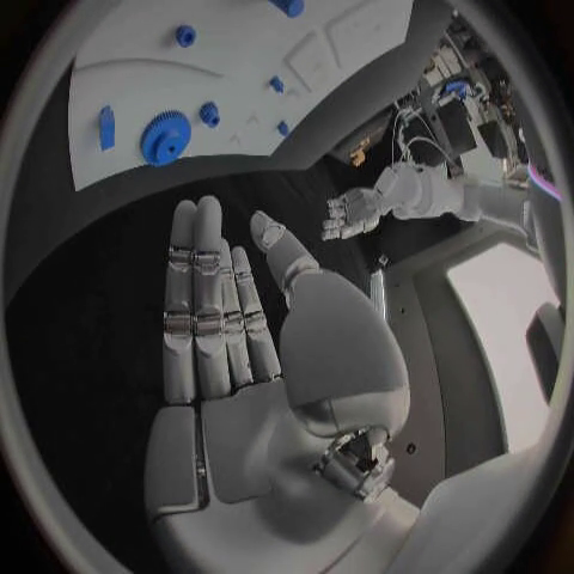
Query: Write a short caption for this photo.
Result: Robot hands near a white surface with blue parts
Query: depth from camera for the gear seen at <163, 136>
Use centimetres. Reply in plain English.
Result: I'd estimate 11.6 cm.
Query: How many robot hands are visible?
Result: Two
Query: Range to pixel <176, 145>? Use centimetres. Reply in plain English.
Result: I'd say 13.3 cm.
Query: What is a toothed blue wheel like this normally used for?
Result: Transmitting rotation between moving parts
